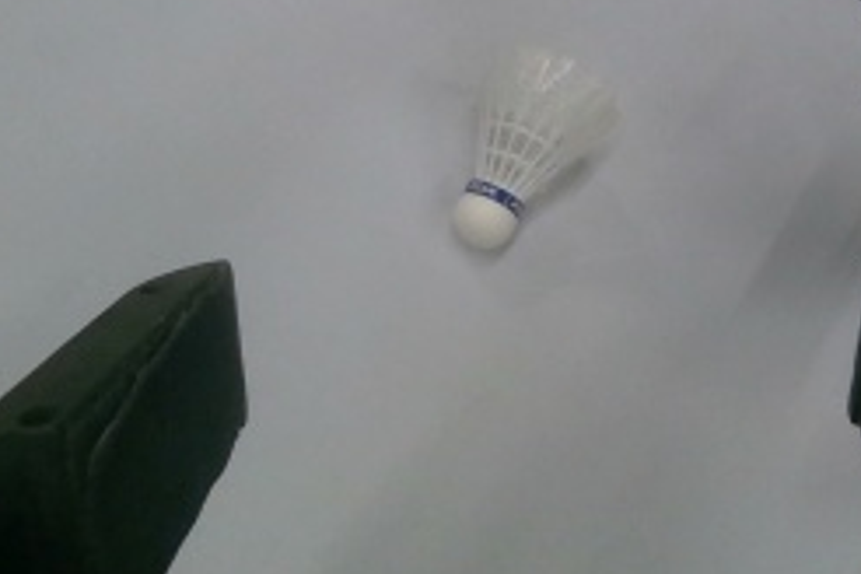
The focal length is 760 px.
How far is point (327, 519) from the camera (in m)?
0.26
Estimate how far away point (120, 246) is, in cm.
27.8
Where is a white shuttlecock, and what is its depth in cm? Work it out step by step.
Position in the image: (547, 113)
Edges: (456, 205), (581, 68)
Apparent span = √((581 - 456)² + (205 - 68)²) = 185 px
Actual span ≈ 7.4 cm
Depth = focal length × actual span / apparent span = 760 × 7.4 / 185 = 30.4 cm
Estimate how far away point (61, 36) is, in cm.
30.5
